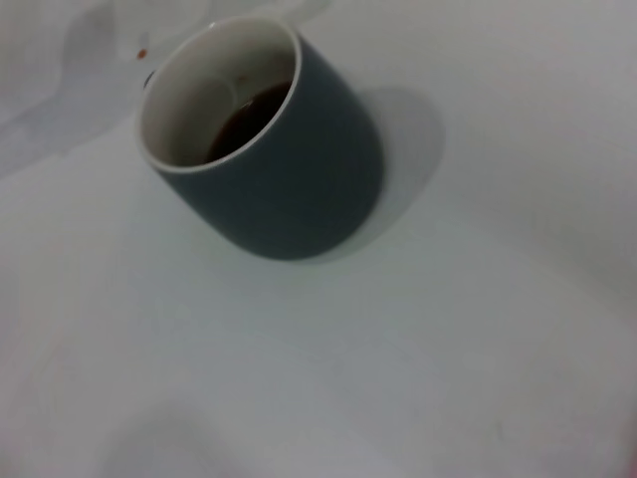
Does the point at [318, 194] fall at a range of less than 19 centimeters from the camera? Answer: no
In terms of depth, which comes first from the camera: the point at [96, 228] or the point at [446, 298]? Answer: the point at [446, 298]
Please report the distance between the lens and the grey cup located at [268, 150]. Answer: 22.8 centimeters
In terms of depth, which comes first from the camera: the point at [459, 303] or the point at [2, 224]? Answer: the point at [459, 303]
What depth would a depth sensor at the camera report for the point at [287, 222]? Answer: 26.1 centimeters
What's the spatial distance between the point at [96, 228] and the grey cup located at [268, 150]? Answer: 19.2 centimeters
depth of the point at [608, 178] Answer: 24.8 centimeters
